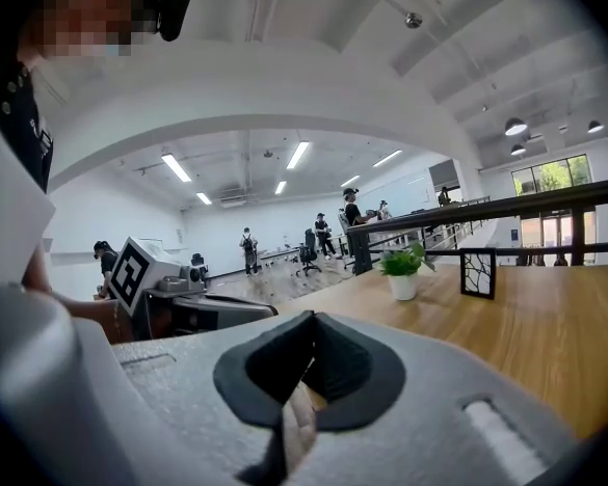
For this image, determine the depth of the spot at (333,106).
134.5 cm

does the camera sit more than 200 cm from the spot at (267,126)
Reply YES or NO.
NO

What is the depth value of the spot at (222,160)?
359.1 cm

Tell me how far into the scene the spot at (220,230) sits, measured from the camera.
548.9 cm

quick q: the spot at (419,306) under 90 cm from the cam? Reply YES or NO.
YES

